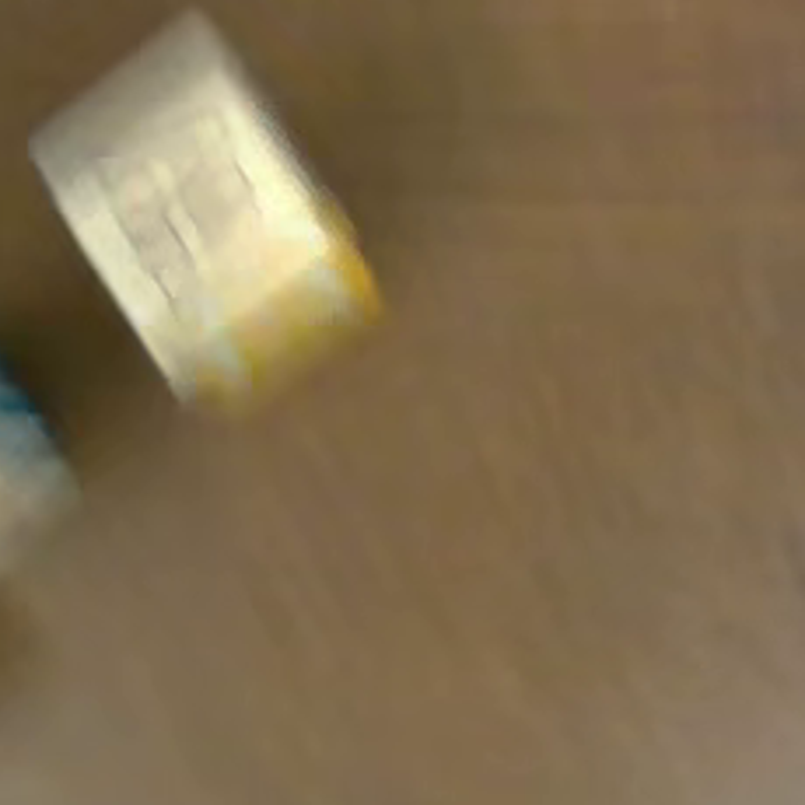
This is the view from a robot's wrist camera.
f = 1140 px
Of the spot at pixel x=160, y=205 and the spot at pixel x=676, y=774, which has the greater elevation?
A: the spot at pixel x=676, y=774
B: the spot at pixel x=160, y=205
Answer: B: the spot at pixel x=160, y=205
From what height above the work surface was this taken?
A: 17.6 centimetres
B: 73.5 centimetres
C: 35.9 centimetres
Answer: A: 17.6 centimetres
